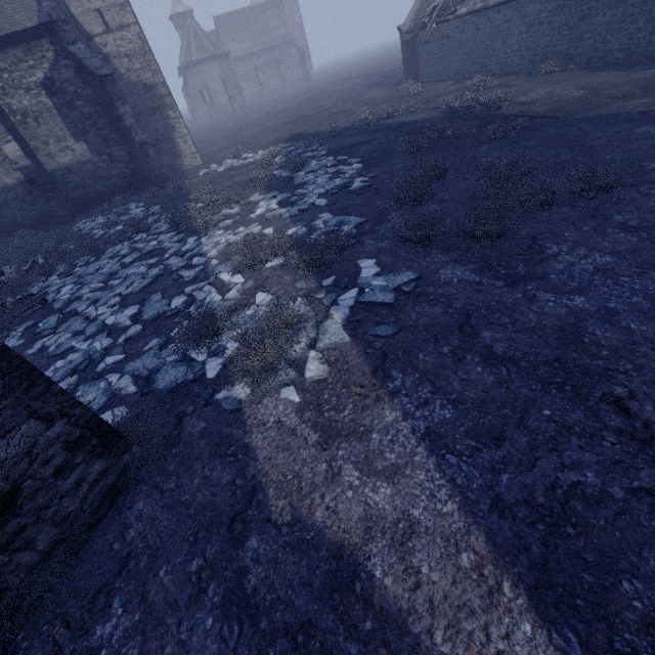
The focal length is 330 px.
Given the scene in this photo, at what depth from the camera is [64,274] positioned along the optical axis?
32.5 feet

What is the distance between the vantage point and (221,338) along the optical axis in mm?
4973

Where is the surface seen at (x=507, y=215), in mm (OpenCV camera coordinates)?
(3004, -1874, 5477)

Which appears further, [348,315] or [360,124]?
[360,124]

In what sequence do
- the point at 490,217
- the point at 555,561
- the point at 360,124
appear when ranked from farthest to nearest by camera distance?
the point at 360,124, the point at 490,217, the point at 555,561

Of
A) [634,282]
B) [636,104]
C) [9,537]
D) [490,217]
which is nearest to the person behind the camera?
[9,537]

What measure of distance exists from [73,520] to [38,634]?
0.82 meters

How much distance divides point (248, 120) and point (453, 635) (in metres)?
41.7

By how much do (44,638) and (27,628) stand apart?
0.24 meters

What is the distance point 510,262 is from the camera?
4914 mm

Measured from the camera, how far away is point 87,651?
8.41 feet

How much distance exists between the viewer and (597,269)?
4328 millimetres

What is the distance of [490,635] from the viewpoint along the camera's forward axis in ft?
6.82

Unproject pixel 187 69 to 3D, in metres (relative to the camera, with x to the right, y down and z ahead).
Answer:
(-20.79, -38.47, 48.75)

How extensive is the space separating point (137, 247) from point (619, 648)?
39.5 ft

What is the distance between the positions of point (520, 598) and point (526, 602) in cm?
4

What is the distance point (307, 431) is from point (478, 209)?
492cm

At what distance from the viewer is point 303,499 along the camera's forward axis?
3027mm

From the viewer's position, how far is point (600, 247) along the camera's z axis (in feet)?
15.3

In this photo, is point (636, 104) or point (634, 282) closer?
point (634, 282)

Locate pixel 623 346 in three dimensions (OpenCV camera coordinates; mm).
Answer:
(3055, 195, 3377)

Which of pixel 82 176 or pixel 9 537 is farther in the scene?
pixel 82 176

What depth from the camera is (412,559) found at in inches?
97.6
